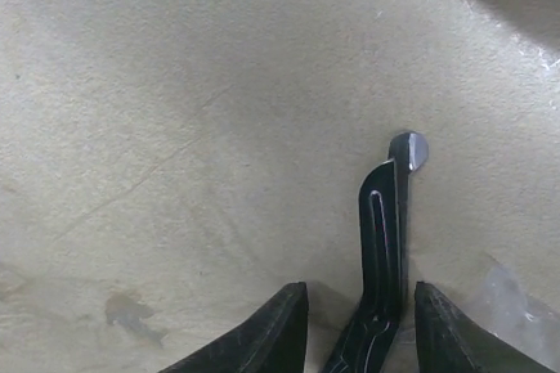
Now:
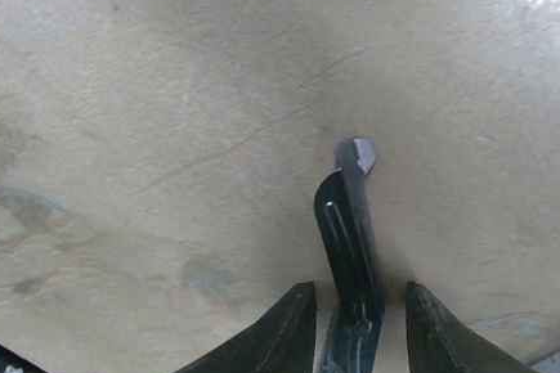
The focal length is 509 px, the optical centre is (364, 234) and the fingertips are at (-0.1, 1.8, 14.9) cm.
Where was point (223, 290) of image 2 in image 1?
[144, 324]
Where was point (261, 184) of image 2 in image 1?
[162, 219]
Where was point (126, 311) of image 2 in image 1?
[61, 353]
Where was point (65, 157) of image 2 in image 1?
out of view
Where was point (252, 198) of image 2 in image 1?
[157, 233]
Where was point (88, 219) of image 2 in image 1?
[17, 267]
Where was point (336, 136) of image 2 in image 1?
[219, 169]
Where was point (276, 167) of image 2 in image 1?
[172, 202]
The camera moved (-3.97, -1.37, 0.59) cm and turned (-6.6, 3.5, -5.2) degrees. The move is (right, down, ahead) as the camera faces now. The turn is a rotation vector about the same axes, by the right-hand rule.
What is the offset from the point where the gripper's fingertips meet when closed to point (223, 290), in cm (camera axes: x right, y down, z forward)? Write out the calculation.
Same point in image 1: (144, 324)
Lens distortion: small
Corrected for the turn = (144, 324) rotated by (6.6, -3.5, 5.2) degrees = (104, 244)
Shift in x = 104 - 223 = -119 px
Pixels from centre = 104 - 364 = -260 px
Depth = (focal length * move right - pixels from centre * move ahead) / shift = (509 * (-3.97) - (-260) * 0.59) / (-119) = (-2020.73 - (-153.4)) / (-119) = -1867.33 / (-119) = 15.7 cm
Right of the camera = (x - centre x) * depth / focal length = (223 - 364) * 15.7 / 509 = -4.3 cm
Down from the camera = (y - centre y) * depth / focal length = (290 - 234) * 15.7 / 509 = 1.7 cm
From the fingertips = (right, down, depth) - fingertips = (-4.3, 1.7, 15.7) - (-0.1, 1.8, 14.9) = (-4.2, -0.1, 0.8) cm
Would closing now pinch that exact spot? maybe
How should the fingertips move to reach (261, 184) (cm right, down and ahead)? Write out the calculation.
Same point in image 1: (162, 219)
Lens distortion: small
Corrected for the turn = (162, 219) rotated by (6.6, -3.5, 5.2) degrees = (127, 138)
Shift in x = 127 - 261 = -134 px
Pixels from centre = 127 - 364 = -237 px
Depth = (focal length * move right - pixels from centre * move ahead) / shift = (509 * (-3.97) - (-237) * 0.59) / (-134) = (-2020.73 - (-139.83)) / (-134) = -1880.9 / (-134) = 14.0 cm
Right of the camera = (x - centre x) * depth / focal length = (261 - 364) * 14.0 / 509 = -2.8 cm
Down from the camera = (y - centre y) * depth / focal length = (184 - 234) * 14.0 / 509 = -1.4 cm
From the fingertips = (right, down, depth) - fingertips = (-2.8, -1.4, 14.0) - (-0.1, 1.8, 14.9) = (-2.7, -3.2, -0.9) cm
Would closing now pinch that exact spot? no
